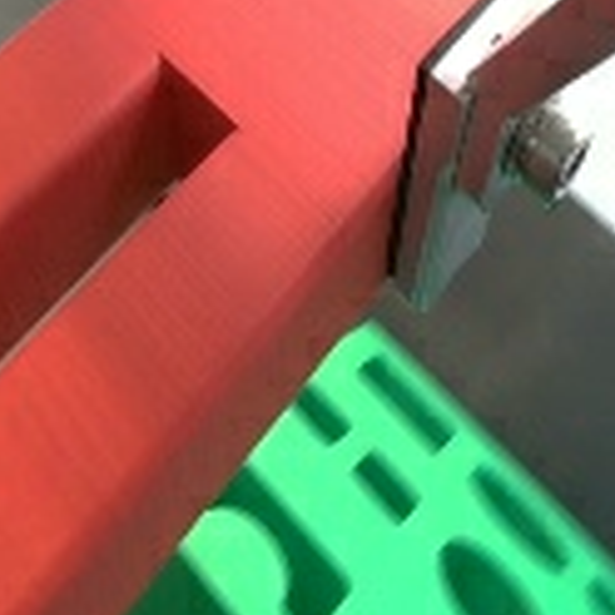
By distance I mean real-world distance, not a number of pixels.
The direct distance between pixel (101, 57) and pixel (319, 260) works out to 1.9 in.
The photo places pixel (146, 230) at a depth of 4.5 in.
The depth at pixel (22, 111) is 4.8 in.
